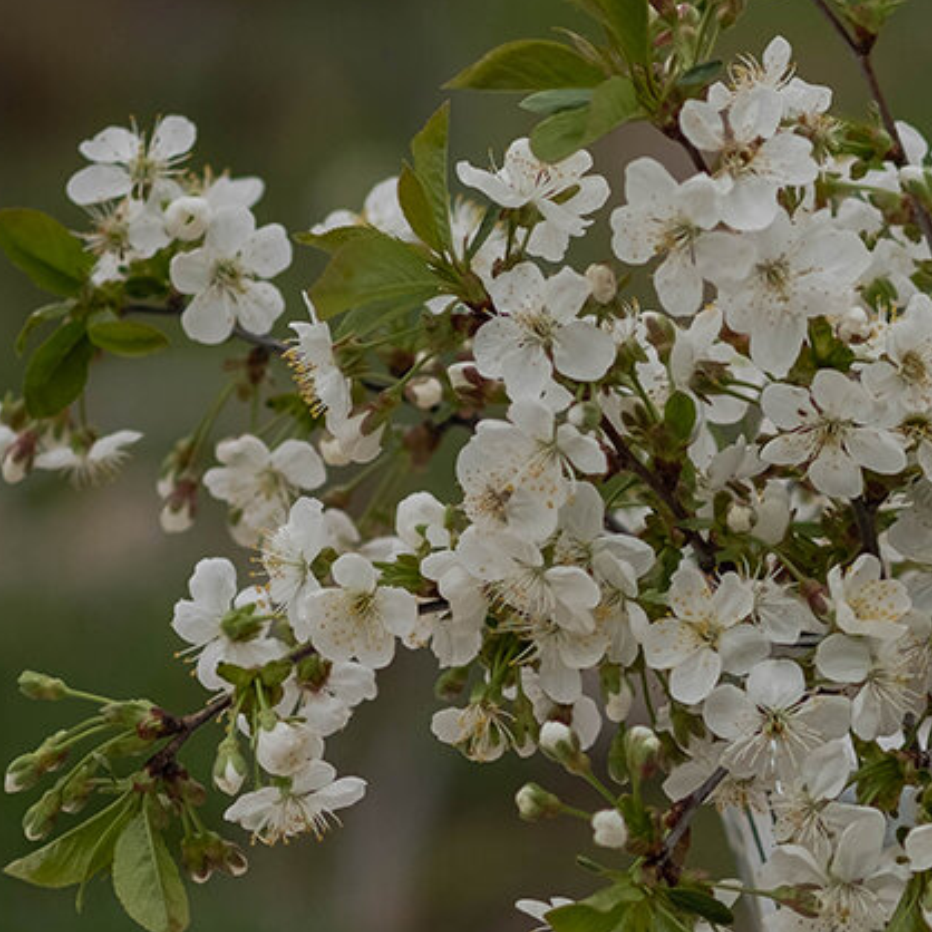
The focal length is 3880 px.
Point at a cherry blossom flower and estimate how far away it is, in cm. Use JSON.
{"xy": [233, 277], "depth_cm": 81.2}
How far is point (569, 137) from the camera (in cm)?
74.1
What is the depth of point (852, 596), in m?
0.752
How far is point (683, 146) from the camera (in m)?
0.756
